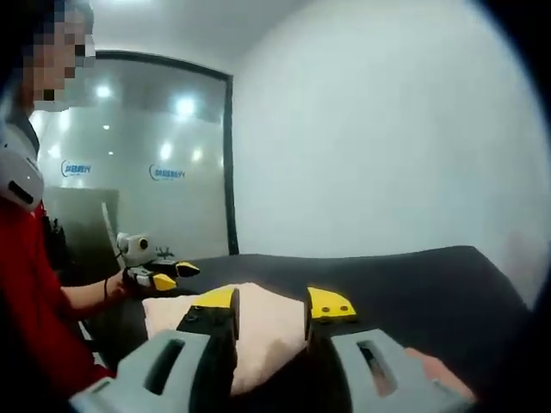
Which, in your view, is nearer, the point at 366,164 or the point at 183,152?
the point at 366,164

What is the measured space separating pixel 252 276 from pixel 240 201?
2.416 feet

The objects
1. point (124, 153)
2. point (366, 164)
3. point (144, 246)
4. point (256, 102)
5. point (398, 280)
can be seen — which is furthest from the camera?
point (256, 102)

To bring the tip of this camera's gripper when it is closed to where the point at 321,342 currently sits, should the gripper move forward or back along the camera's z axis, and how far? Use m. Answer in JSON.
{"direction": "back", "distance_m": 0.071}

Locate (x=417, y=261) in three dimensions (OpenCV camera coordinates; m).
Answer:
(0.361, 0.141, 0.337)

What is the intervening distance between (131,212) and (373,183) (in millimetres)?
1217

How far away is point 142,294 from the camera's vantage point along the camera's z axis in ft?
0.974

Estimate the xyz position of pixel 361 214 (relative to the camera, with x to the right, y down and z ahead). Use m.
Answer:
(0.312, 0.031, 0.605)

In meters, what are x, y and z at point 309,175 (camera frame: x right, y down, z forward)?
(0.153, -0.137, 0.784)

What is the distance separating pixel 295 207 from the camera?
842 mm

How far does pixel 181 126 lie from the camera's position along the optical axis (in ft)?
3.560

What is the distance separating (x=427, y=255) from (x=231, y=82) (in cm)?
185.3

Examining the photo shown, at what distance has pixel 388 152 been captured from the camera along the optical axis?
51.9 centimetres

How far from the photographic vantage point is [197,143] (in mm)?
1164

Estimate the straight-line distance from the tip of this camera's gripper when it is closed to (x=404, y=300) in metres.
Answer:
0.208

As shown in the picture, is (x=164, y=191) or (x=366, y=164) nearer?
(x=366, y=164)

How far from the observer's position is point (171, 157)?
3.374 feet

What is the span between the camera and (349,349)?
0.046 meters

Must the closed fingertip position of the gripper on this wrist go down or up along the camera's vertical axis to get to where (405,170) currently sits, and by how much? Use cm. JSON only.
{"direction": "up", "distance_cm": 17.2}

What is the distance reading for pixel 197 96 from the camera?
3.896 ft

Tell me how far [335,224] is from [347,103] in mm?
504

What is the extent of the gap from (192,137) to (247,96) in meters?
0.506

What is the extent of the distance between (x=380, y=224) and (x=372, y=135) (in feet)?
1.053

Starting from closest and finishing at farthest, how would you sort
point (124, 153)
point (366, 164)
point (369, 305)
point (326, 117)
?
point (369, 305), point (366, 164), point (326, 117), point (124, 153)

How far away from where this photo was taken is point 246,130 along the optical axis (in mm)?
1163

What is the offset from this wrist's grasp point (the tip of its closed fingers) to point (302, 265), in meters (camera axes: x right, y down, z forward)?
(0.087, 0.153, 0.482)

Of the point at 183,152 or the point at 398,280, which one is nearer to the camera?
the point at 398,280
